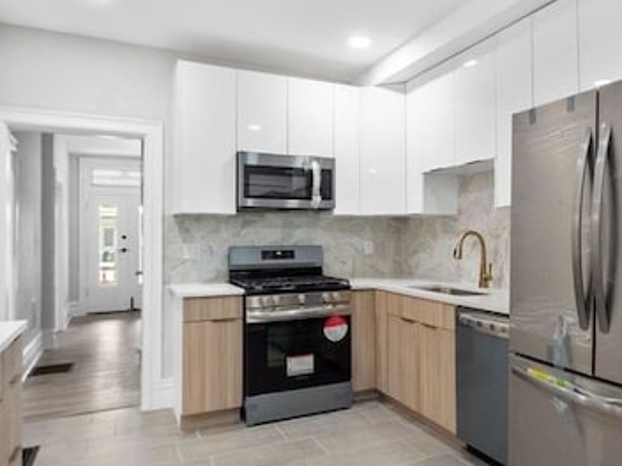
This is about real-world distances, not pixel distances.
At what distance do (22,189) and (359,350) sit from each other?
4.08 meters

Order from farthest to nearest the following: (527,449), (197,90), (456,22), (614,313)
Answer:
(197,90) → (456,22) → (527,449) → (614,313)

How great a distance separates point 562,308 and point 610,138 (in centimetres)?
65

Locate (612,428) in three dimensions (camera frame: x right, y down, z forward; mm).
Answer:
(1041, 675, 1642)

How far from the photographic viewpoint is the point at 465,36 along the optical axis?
3128 millimetres

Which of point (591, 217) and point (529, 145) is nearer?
point (591, 217)

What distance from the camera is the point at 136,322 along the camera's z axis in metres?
7.95

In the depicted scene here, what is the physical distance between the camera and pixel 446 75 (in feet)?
11.6

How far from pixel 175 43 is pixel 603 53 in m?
2.88

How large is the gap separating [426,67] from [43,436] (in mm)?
3564

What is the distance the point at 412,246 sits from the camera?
446 centimetres

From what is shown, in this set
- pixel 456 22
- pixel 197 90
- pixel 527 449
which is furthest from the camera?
pixel 197 90

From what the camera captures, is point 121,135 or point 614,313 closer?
point 614,313

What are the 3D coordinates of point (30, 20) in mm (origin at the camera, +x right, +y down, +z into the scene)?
(-1761, -1358, 3623)

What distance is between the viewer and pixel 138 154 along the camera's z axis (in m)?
8.27

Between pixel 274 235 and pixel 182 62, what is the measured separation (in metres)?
1.42

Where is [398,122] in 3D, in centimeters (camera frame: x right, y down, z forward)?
(71, -88, 409)

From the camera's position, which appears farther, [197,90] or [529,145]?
[197,90]

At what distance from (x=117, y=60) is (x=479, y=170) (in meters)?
2.70

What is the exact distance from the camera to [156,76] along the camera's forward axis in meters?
4.00

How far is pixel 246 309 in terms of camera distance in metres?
3.49

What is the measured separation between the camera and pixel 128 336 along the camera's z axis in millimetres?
6768

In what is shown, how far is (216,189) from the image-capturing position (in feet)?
12.4
